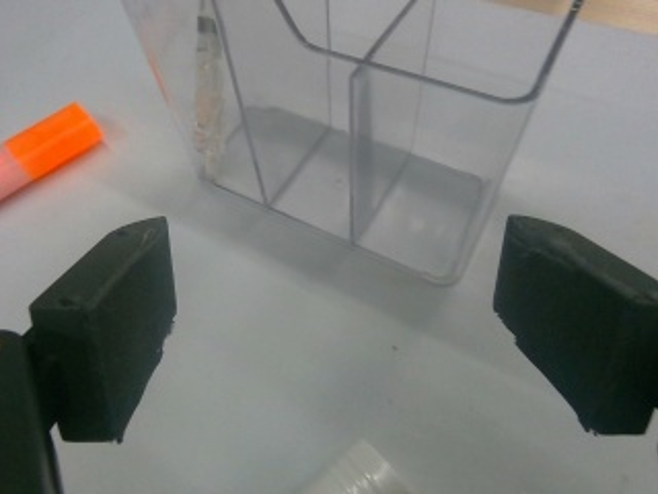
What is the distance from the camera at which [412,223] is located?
0.187 meters

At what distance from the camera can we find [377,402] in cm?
14.9

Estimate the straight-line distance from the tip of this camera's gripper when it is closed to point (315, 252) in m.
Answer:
0.071

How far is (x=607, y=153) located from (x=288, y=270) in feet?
0.501

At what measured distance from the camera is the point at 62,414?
0.067m

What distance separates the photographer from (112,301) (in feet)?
0.227

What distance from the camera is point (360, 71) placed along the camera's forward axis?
112 mm

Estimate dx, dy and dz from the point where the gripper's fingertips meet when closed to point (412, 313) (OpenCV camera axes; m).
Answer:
(0.028, 0.018, 0.054)

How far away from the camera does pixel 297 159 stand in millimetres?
159

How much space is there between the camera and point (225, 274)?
178 mm

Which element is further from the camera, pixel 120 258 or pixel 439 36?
pixel 439 36

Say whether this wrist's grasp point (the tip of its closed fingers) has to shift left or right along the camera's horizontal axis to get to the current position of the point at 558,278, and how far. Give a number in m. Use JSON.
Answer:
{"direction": "right", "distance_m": 0.039}

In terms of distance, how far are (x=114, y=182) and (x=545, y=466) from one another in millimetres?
207

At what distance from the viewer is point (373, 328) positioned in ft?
0.537

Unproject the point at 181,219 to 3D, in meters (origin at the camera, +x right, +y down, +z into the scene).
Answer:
(-0.065, -0.012, 0.194)

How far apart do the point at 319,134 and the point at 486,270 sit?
8.4 cm

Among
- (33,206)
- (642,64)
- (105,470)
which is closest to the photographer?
(105,470)

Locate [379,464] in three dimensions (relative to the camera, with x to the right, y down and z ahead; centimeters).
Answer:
(1.3, 5.7, 11.8)

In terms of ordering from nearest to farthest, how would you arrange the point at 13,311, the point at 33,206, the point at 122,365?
the point at 122,365, the point at 13,311, the point at 33,206

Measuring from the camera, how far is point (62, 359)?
64mm

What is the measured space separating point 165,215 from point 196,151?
0.105 ft

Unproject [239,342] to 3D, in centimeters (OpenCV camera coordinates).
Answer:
(-3.3, 3.5, 16.2)

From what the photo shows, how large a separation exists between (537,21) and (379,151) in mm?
195

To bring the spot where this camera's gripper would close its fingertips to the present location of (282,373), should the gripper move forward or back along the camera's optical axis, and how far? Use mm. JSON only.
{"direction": "forward", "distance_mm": 43}

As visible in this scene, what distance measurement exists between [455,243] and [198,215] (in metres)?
0.110

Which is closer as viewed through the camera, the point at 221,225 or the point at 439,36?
the point at 221,225

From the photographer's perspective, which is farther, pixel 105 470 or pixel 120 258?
pixel 105 470
